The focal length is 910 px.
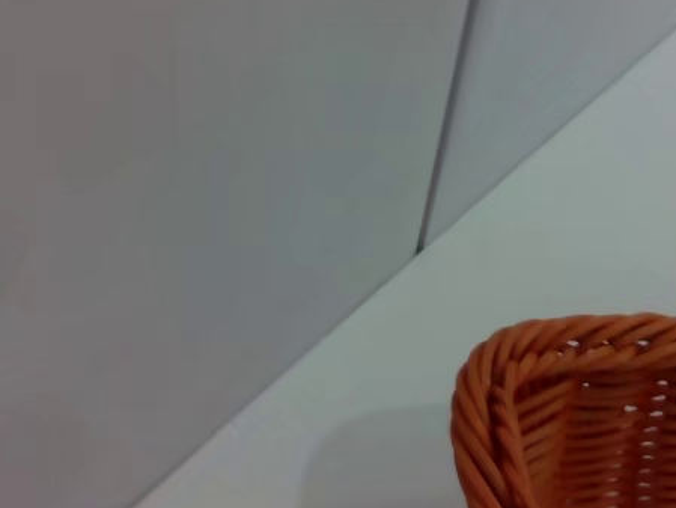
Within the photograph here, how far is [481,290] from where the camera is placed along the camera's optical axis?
0.36 m

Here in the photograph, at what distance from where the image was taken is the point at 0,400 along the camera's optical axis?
210mm

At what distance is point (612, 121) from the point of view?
0.44m

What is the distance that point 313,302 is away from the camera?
0.32 m

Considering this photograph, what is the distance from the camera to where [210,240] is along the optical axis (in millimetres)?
243

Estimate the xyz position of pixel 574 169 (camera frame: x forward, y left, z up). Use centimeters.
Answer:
(41.4, -10.6, 3.8)

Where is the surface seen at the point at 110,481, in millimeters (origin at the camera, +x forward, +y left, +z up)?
(271, 67, -67)

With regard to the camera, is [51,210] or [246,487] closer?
[51,210]

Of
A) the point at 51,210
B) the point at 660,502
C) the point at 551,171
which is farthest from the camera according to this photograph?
the point at 551,171

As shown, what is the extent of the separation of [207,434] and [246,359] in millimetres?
30

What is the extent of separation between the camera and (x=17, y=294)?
0.640 feet

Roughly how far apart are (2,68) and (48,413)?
3.93 inches

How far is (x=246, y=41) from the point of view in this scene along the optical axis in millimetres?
209

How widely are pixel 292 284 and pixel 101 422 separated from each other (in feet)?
0.25

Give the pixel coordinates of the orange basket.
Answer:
(642, 449)

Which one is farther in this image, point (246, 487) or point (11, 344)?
point (246, 487)

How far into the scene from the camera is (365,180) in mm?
296

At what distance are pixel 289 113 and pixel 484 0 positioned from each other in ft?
0.30
